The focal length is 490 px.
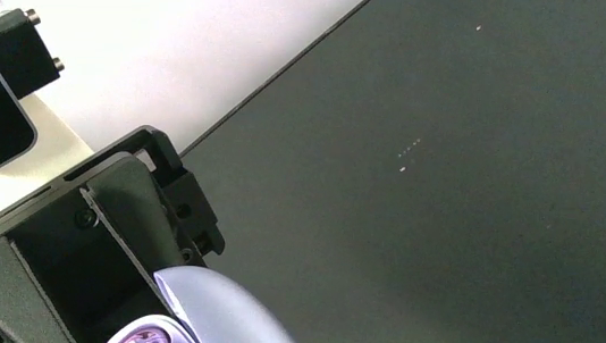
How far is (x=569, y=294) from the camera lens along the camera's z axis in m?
0.409

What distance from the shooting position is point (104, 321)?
0.515 ft

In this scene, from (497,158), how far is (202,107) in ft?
1.465

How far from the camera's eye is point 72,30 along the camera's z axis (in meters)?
0.613

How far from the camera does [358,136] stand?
1.988 feet

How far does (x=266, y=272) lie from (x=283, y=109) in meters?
0.252

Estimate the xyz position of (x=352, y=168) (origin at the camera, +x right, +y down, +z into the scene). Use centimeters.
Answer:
(5.6, -0.2, 57.8)

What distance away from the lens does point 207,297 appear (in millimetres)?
114

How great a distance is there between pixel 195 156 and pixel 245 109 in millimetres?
100

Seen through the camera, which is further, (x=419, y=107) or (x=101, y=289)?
(x=419, y=107)

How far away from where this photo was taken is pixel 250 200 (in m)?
0.605

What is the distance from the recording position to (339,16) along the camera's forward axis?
0.841m

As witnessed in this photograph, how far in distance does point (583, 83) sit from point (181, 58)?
19.86 inches

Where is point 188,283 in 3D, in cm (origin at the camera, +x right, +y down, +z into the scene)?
(-2.8, 2.7, 11.5)

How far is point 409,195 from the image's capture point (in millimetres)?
526

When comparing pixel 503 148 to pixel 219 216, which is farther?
pixel 219 216

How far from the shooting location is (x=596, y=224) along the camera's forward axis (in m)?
0.438

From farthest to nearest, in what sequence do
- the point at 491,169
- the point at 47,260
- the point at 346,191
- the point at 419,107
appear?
1. the point at 419,107
2. the point at 346,191
3. the point at 491,169
4. the point at 47,260

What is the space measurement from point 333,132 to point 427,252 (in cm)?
21.1

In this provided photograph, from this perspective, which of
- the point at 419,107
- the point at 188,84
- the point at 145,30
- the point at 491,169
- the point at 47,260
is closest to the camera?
the point at 47,260

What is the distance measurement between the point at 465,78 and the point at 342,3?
0.312 m

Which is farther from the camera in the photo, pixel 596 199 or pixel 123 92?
pixel 123 92

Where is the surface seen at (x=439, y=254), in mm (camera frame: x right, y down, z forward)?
(128, 79, 471)
